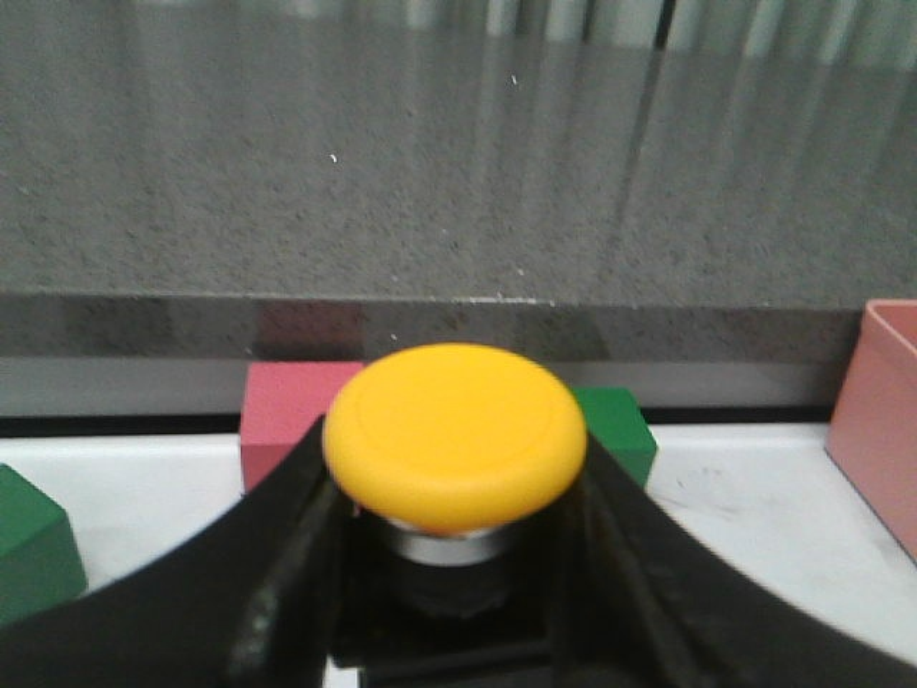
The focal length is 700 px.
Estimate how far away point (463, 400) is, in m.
0.106
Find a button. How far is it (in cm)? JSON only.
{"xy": [450, 437], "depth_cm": 9.8}
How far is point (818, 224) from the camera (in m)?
0.519
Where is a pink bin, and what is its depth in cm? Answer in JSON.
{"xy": [874, 423], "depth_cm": 39.9}
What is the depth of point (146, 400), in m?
0.392
